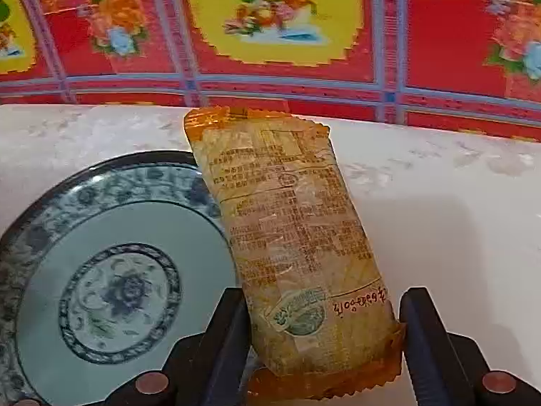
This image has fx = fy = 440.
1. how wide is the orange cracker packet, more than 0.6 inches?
yes
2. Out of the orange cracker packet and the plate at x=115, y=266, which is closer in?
the orange cracker packet
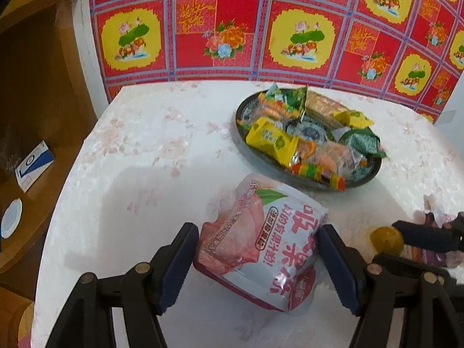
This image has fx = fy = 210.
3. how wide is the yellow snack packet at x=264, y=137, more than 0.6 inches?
yes
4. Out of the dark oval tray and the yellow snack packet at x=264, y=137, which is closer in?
the yellow snack packet
